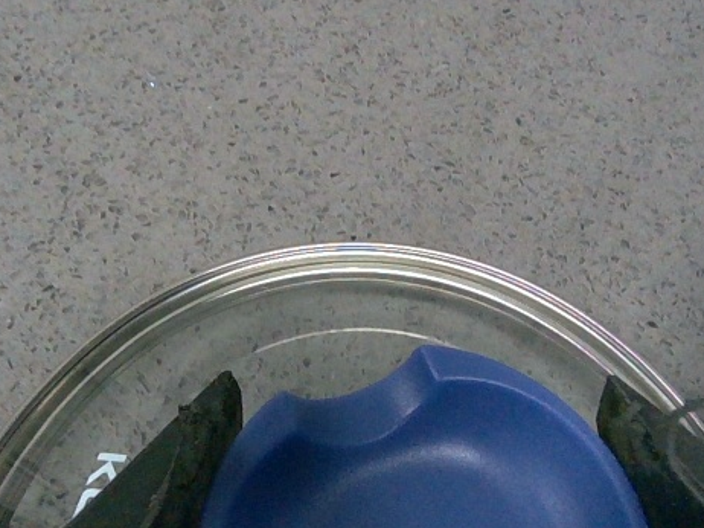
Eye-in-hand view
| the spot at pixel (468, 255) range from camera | 18.0 centimetres. |
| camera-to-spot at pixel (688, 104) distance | 22.1 centimetres. |
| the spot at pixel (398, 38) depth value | 22.8 centimetres. |
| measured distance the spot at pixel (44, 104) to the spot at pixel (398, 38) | 12.5 centimetres. |
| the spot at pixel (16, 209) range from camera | 17.8 centimetres. |
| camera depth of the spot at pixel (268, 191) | 18.7 centimetres. |
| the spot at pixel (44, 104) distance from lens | 20.1 centimetres. |
